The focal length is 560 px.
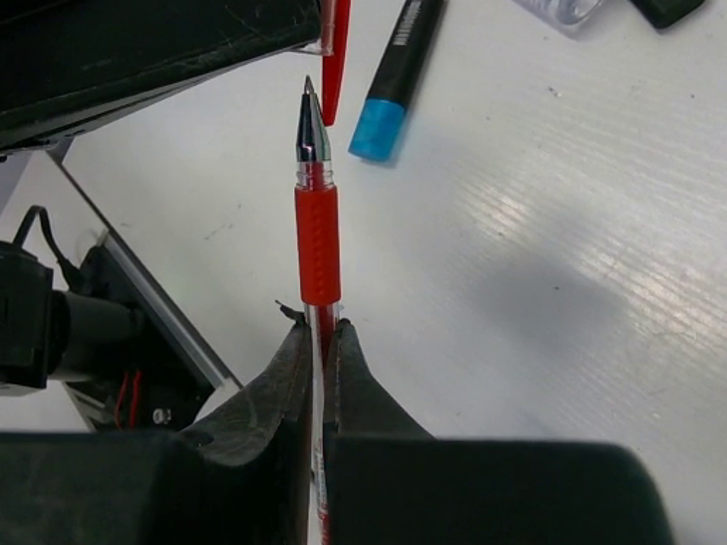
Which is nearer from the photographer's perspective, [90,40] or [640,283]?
[90,40]

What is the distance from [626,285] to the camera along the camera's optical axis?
239 millimetres

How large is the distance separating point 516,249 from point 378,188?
93mm

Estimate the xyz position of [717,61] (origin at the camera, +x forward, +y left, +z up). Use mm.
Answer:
(236, -151, 90)

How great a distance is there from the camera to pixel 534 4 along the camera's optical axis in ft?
0.906

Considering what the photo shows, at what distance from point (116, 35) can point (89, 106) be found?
1.5cm

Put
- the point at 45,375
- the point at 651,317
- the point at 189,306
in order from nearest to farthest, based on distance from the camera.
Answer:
the point at 651,317 < the point at 45,375 < the point at 189,306

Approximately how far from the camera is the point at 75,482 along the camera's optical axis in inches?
1.25

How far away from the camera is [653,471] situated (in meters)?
0.220

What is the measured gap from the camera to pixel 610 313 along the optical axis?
240mm

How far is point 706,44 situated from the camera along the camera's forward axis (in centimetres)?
24.0

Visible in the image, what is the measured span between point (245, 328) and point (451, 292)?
14.6 centimetres

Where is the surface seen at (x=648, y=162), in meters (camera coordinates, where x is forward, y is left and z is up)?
(0.244, -0.125, 0.048)

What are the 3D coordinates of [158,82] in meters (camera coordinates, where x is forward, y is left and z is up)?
(0.108, 0.041, 0.038)

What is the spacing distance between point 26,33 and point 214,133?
0.325m

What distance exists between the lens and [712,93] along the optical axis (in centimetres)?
23.5

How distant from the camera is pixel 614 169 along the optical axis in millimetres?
251

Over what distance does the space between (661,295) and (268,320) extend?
220mm

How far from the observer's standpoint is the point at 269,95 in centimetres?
39.2

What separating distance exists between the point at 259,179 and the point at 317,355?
27.1cm

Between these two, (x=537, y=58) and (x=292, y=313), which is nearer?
(x=537, y=58)

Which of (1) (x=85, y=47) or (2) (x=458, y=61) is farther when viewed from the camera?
(2) (x=458, y=61)

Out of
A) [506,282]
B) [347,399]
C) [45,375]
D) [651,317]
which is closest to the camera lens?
[347,399]
